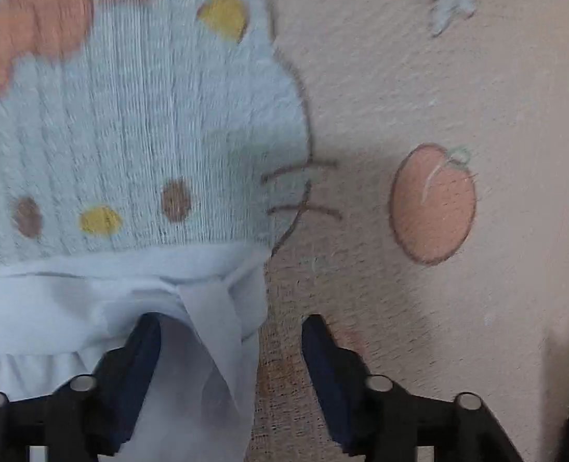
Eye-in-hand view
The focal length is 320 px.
Question: camera to point (203, 2) distance pls
Answer: Roughly 9.5 cm

Question: the depth at point (79, 60)?
Answer: Roughly 8.5 cm

Question: depth of point (399, 199)
Answer: Roughly 14.7 cm

Question: Range to point (309, 443)?
Answer: Roughly 10.5 cm

